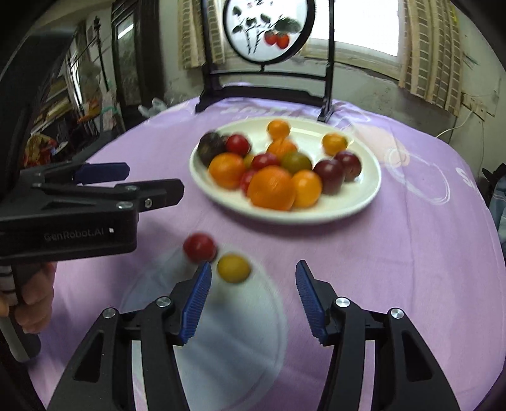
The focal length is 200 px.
What's bigger in reality, the orange near (x=271, y=189) or the small yellow fruit near (x=234, y=268)? the orange
In the frame, is the red tomato near (x=199, y=246) to the right or to the left of the white plate near (x=304, y=130)? left
in the picture, is the red tomato near (x=199, y=246) down or up relative to the white plate near (x=304, y=130)? down
How far should the red tomato near (x=199, y=246) move left/right, up/down and forward/back, in the camera's frame, to reach where the small yellow fruit near (x=234, y=268) is? right by 3.2cm, down by 1.6cm and back by 1.3cm
Express, in the camera's frame, the shift needed to bring the orange near (x=271, y=189) to the location of the red tomato near (x=199, y=246): left/right, up/down, forward/back. left by 6.3cm, down by 5.0cm and back by 0.2cm
The white plate near (x=304, y=130) is fixed. To meet it, should the orange near (x=271, y=189) go farther from the camera or closer to the camera? Reply with one of those two words. farther
